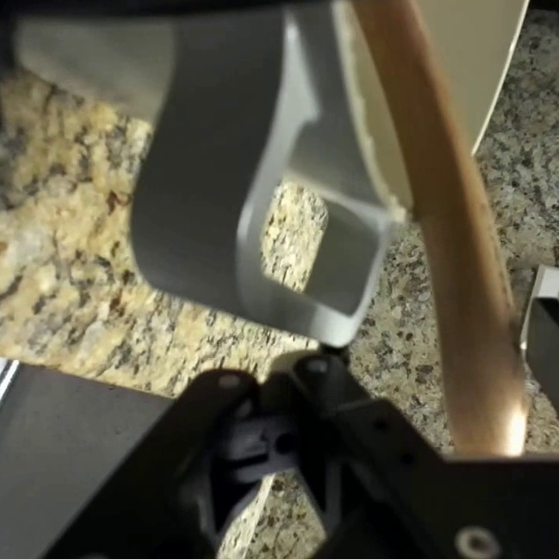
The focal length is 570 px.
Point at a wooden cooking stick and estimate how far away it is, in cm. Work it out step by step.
Location: (470, 284)
Endpoints: (421, 230), (492, 214)
Span in pixels = sqrt((492 - 421)**2 + (230 - 214)**2) = 73 px
Real span ~ 1.7 cm
Distance = focal length * real span / span in pixels = 570 * 1.7 / 73 = 13.3 cm
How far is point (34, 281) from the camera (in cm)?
17.4
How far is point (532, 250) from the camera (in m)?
0.460
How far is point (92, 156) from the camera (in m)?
0.182
